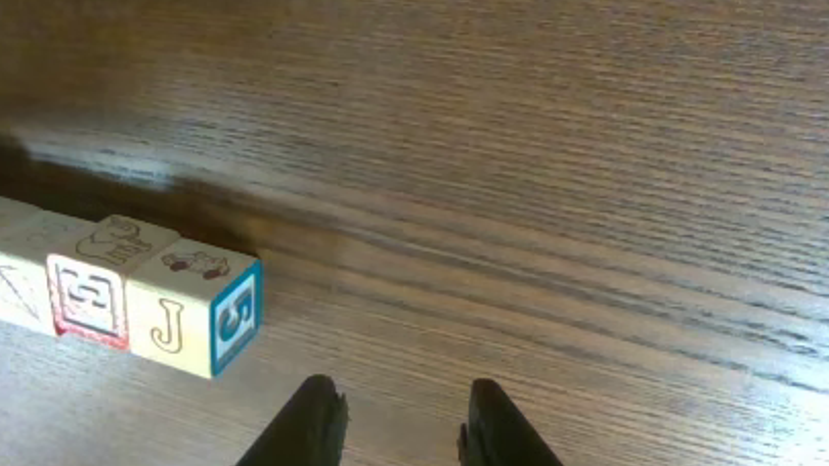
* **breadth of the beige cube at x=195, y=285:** 1.7in
